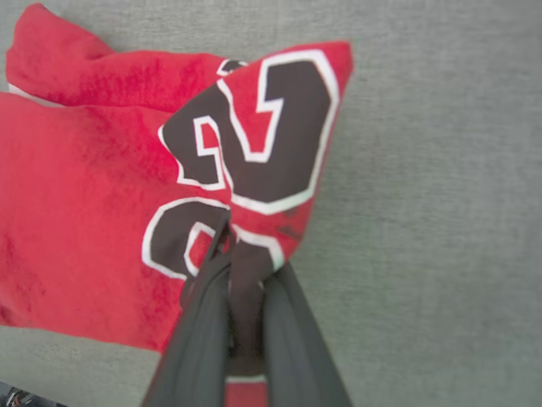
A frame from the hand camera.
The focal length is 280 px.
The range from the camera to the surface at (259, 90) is 3 in.
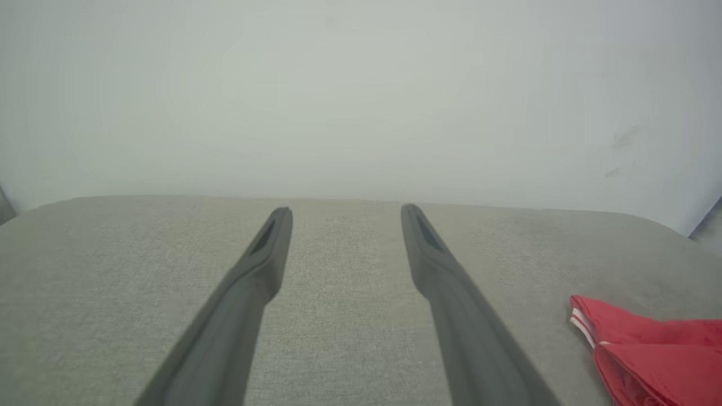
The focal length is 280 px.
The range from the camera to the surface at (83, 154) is 20 in.
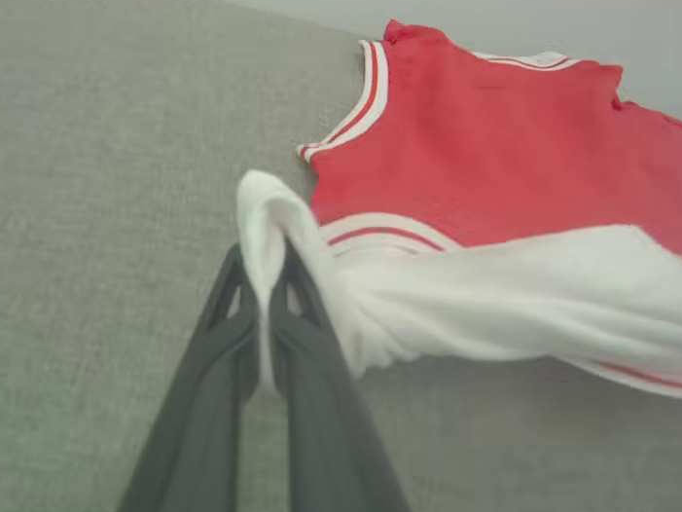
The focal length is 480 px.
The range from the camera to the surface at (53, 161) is 7 in.
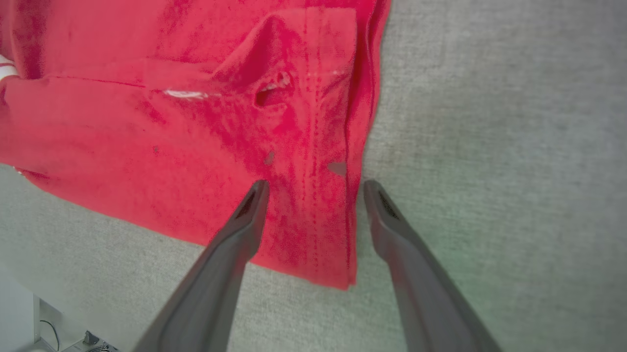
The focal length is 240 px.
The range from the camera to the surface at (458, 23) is 4 in.
